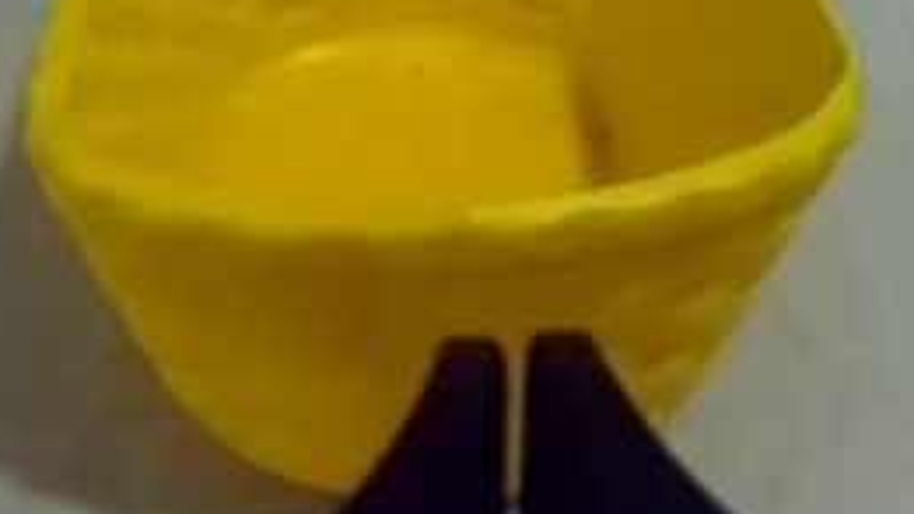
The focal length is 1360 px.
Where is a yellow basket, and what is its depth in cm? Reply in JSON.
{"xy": [355, 316], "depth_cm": 27.5}
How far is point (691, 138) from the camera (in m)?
0.417
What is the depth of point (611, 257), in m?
0.270
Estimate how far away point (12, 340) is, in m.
0.385
